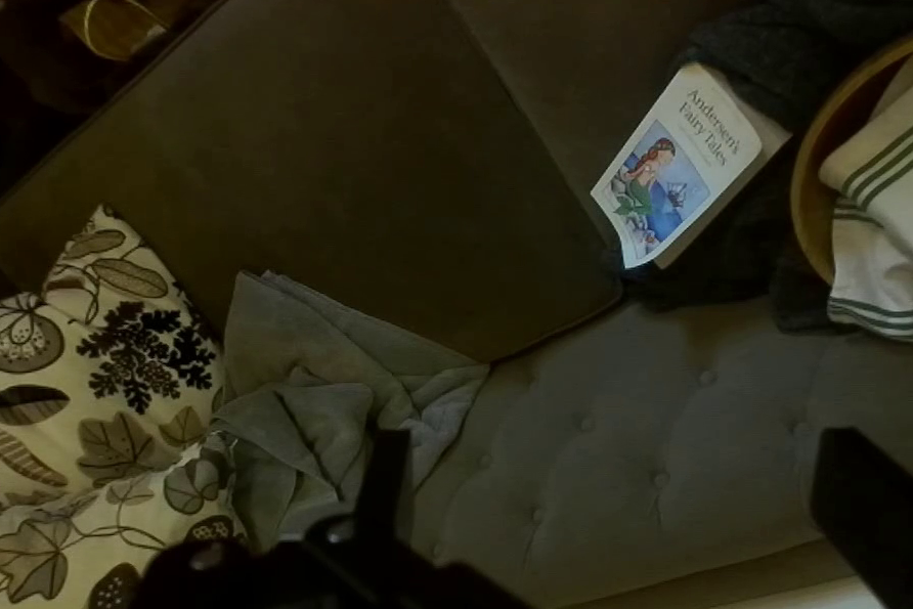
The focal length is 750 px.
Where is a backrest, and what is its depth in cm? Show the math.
Position in the image: (597, 468)
Edge pixels: (741, 304), (801, 543)
Apparent size = √((801 − 741)² + (543 − 304)²) = 246 px
Physical size ≈ 28.5 cm
Distance = focal length × physical size / apparent size = 750 × 28.5 / 246 = 86.9 cm
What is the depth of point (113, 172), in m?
1.004
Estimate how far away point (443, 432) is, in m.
1.067
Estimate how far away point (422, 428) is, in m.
1.078
